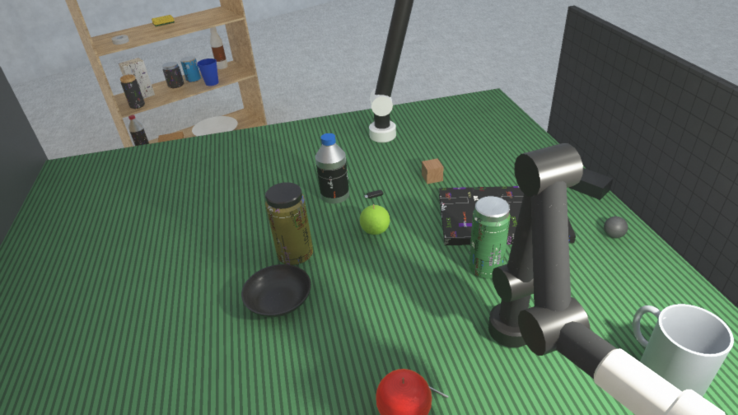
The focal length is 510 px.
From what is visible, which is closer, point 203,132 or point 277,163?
point 277,163

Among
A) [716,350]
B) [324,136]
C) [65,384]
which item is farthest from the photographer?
[324,136]

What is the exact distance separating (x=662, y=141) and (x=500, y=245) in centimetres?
61.2

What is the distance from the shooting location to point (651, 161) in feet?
4.116

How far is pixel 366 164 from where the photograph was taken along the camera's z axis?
1.263m

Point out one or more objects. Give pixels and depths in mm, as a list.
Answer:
- box (593, 184): 1087 mm
- bottle (332, 170): 1088 mm
- mug (690, 335): 734 mm
- jar (289, 223): 920 mm

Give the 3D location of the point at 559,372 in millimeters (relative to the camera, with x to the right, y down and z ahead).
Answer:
(286, 248, 766)

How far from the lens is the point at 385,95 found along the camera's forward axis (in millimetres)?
1274

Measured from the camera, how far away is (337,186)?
111.4cm

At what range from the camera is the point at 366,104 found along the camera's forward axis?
289.6cm

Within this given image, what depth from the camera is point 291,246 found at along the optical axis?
953 mm

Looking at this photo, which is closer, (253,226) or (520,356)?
(520,356)

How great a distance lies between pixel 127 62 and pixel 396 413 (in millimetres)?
2228

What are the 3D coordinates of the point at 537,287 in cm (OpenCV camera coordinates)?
(19.6, 9.3, 59.3)

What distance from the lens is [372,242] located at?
40.46 inches

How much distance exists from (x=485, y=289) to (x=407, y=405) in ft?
1.007

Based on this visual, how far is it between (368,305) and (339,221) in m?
0.247

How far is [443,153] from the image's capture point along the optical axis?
1.282 m
